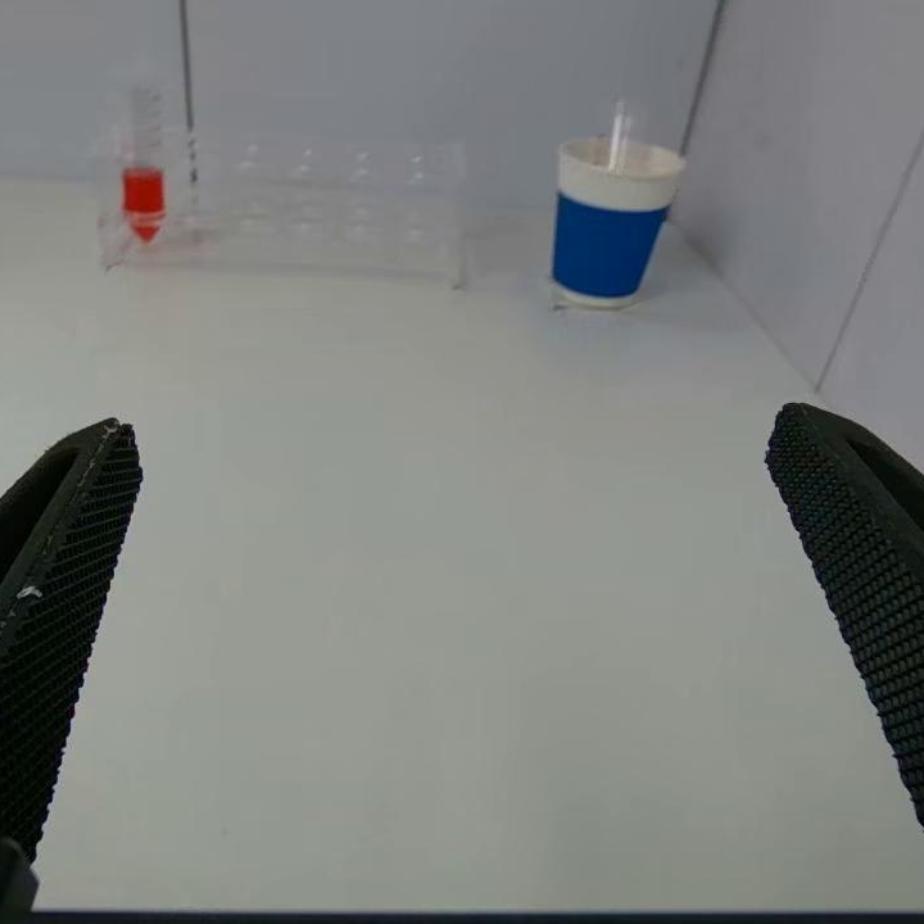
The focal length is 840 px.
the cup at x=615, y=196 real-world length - 4 in
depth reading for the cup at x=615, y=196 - 19 in
